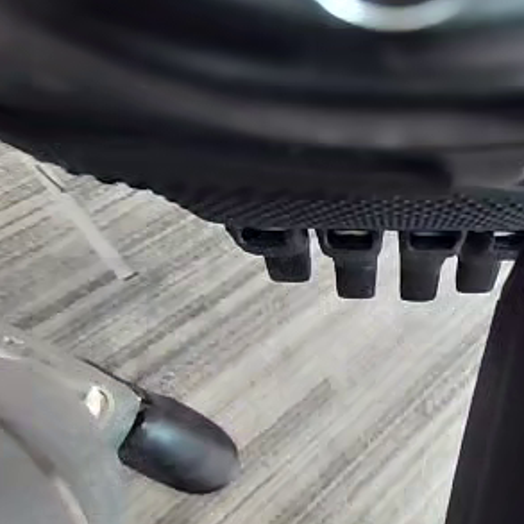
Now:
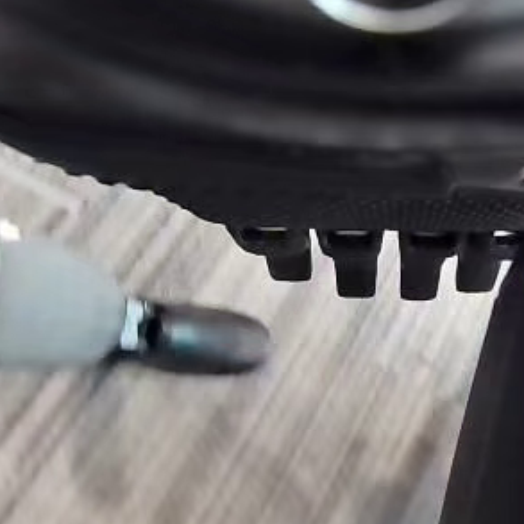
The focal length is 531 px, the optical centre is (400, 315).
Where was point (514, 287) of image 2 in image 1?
on the gripper
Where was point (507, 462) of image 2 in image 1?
on the gripper
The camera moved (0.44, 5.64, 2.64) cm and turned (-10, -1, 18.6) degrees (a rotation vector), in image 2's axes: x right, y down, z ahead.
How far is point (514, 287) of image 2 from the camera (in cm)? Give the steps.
Match in image 1: it moves with the camera, so can't triangulate
Estimated depth ≈ 6.9 cm
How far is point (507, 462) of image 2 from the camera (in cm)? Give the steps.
Match in image 1: it moves with the camera, so can't triangulate
Estimated depth ≈ 6.2 cm
